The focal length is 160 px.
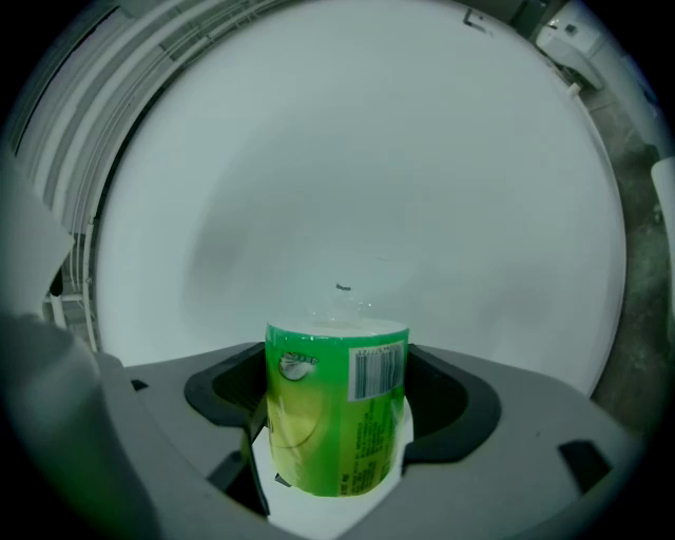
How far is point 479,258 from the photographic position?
0.468 ft

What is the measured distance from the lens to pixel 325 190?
0.168 m

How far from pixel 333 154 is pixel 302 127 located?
7.0 centimetres

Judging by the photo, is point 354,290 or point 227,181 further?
point 227,181

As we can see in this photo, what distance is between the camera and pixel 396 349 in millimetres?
66

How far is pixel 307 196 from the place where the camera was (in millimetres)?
171

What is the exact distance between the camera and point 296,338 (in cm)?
6.1

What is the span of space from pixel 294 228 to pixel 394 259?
0.373 feet

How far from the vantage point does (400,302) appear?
0.517 feet

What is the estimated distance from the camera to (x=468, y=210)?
0.470 feet

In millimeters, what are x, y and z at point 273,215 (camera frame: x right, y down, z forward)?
(-73, -62, 178)

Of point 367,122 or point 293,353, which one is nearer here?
point 293,353

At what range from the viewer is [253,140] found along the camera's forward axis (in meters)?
0.183

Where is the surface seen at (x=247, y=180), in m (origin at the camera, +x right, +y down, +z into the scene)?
(-0.118, -0.117, 0.184)

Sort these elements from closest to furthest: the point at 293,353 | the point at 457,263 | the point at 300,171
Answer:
the point at 293,353, the point at 457,263, the point at 300,171

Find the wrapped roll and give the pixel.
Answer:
(336, 422)

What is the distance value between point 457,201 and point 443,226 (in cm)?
3.6

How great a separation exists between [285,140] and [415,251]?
0.702 feet
